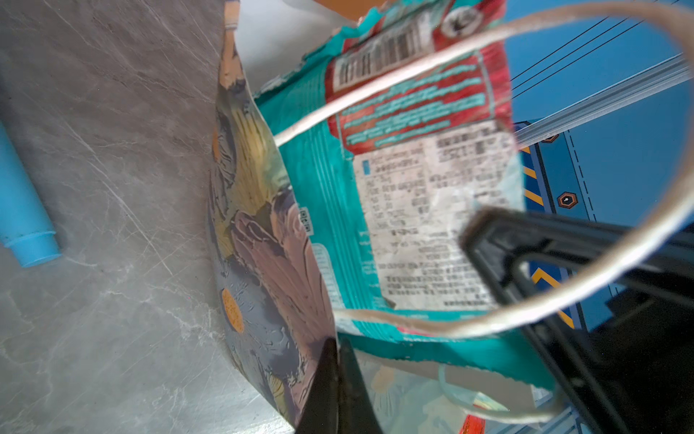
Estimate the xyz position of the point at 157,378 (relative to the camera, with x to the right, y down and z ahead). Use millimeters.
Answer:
(-188, 160, 251)

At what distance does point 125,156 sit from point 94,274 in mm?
124

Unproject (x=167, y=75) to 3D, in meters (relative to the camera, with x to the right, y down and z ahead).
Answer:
(-0.228, -0.171, 0.323)

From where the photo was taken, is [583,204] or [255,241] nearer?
[255,241]

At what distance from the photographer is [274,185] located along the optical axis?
8.3 centimetres

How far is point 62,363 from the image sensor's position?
8.70 inches

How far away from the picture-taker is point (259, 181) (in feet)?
0.288

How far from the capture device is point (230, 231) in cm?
12.6

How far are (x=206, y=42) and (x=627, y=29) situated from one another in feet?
2.546

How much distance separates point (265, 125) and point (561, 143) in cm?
97.2

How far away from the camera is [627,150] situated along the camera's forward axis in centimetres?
62.7

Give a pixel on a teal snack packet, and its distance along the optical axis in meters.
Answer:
(413, 169), 0.074 meters

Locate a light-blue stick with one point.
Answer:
(22,210)

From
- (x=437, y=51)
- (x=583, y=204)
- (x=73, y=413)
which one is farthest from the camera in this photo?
(x=583, y=204)

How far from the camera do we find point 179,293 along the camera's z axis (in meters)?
0.276

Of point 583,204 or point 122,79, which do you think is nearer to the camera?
point 122,79

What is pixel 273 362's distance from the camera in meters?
0.134

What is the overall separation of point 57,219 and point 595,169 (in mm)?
1081

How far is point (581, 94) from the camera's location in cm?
62.6
